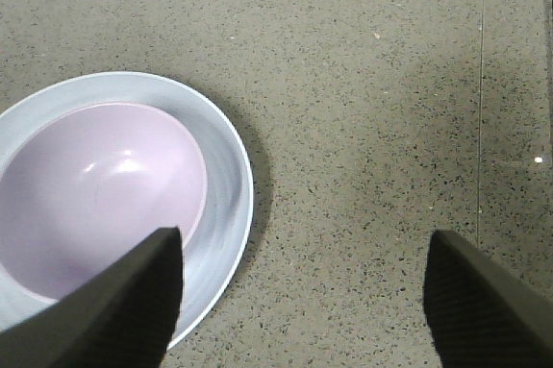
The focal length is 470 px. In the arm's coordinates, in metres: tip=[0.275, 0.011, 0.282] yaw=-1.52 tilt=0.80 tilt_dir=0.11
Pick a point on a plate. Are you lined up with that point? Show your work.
Plate: pixel (213, 255)
Where the gripper would land if lowered straight down: (321, 324)
Gap right in the picture ~ -0.073 m
Gap up in the picture ~ 0.044 m
Picture right, in the arm's axes = (cos(yaw), sin(yaw)) = (cos(-1.52), sin(-1.52)) = (0.051, -0.999)
Picture up, in the arm's axes = (-sin(yaw), cos(yaw)) = (0.999, 0.051)
Move = gap right * picture right + gap up * picture up = -0.073 * (0.051, -0.999) + 0.044 * (0.999, 0.051) = (0.040, 0.075) m
Goal = tip + move = (0.275, 0.011) + (0.040, 0.075) = (0.315, 0.086) m
Distance to move = sqrt(0.040**2 + 0.075**2) = 0.085 m
Lined up (within 0.02 m)? 0.085 >= 0.02, so no
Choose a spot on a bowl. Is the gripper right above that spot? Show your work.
Bowl: pixel (110, 173)
Where the gripper would land if lowered straight down: (321, 324)
Gap right in the picture ~ -0.154 m
Gap up in the picture ~ 0.103 m
Picture right, in the arm's axes = (cos(yaw), sin(yaw)) = (cos(-1.52), sin(-1.52)) = (0.051, -0.999)
Picture up, in the arm's axes = (-sin(yaw), cos(yaw)) = (0.999, 0.051)
Move = gap right * picture right + gap up * picture up = -0.154 * (0.051, -0.999) + 0.103 * (0.999, 0.051) = (0.095, 0.159) m
Goal = tip + move = (0.275, 0.011) + (0.095, 0.159) = (0.370, 0.170) m
Distance to move = sqrt(0.095**2 + 0.159**2) = 0.185 m
Lined up (within 0.02 m)? 0.185 >= 0.02, so no
